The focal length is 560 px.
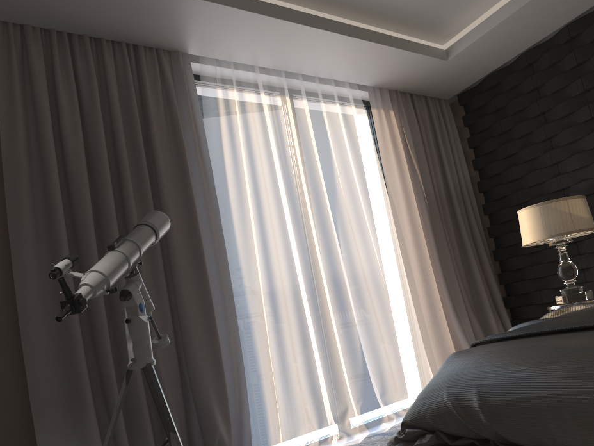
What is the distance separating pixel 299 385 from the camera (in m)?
3.43

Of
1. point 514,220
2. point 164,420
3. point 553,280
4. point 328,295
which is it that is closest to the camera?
point 164,420

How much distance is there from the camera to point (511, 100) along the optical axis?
4309 mm

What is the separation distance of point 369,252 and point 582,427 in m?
2.59

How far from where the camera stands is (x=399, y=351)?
3926mm

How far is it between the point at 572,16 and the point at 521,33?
35cm

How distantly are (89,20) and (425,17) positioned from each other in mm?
2112

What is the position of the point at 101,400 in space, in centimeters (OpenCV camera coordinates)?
(-91, 83, 277)

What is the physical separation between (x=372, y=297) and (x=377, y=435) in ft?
2.98

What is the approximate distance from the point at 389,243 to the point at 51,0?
8.33 feet

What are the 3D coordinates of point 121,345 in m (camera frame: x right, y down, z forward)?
(-0.83, 0.58, 2.82)

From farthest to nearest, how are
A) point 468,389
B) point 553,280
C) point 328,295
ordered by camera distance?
point 553,280
point 328,295
point 468,389

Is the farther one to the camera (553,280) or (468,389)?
(553,280)

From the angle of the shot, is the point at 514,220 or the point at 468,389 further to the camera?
the point at 514,220

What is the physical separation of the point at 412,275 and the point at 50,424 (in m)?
2.52

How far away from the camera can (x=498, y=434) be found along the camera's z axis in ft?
5.69

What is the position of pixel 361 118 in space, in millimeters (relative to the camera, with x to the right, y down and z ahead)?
(497, -806, 4311)

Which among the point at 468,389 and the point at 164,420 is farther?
the point at 164,420

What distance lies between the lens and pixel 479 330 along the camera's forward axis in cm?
421

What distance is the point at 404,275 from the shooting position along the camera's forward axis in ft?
13.6

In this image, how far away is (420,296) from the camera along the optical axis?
4.15 meters

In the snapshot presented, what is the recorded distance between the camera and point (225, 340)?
3.11m

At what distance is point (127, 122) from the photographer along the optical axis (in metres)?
3.20
